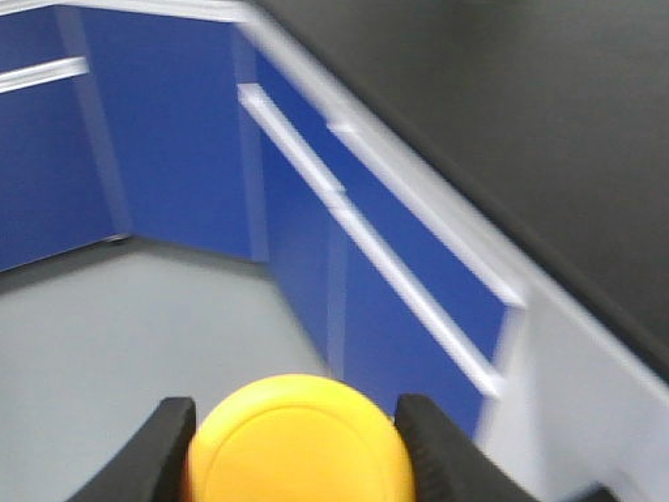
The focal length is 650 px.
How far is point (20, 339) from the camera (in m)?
1.486
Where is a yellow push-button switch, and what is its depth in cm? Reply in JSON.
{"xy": [299, 480], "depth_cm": 9.3}
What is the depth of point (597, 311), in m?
0.484
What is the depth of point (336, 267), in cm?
109.5
